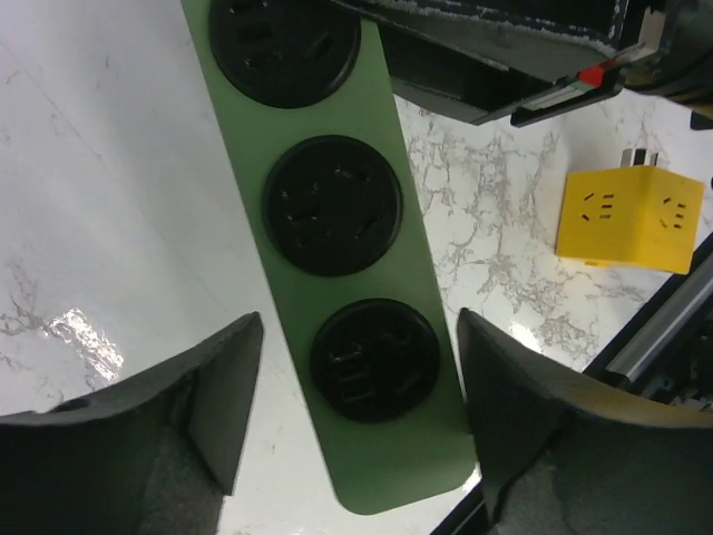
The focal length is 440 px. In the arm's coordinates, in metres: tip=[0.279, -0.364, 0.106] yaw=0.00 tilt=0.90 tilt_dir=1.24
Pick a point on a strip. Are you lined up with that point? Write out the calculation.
Strip: pixel (335, 134)
Where the gripper would land if it went straight down: (358, 323)
Error right in the picture ≈ -0.019 m
Error up in the picture ≈ 0.055 m
Picture right, in the arm's axes = (cos(yaw), sin(yaw)) = (cos(0.00), sin(0.00)) = (1.000, 0.000)
Picture up, in the arm's axes = (-sin(yaw), cos(yaw)) = (0.000, 1.000)
Move = error right × picture right + error up × picture up = -0.019 × (1.000, 0.000) + 0.055 × (0.000, 1.000) = (-0.019, 0.055) m
Target = tip + move = (0.279, -0.364) + (-0.019, 0.055) = (0.260, -0.309) m
Distance to move = √((-0.019)² + 0.055²) = 0.058 m
Lined up (within 0.02 m)? 0.058 ≥ 0.02, so no
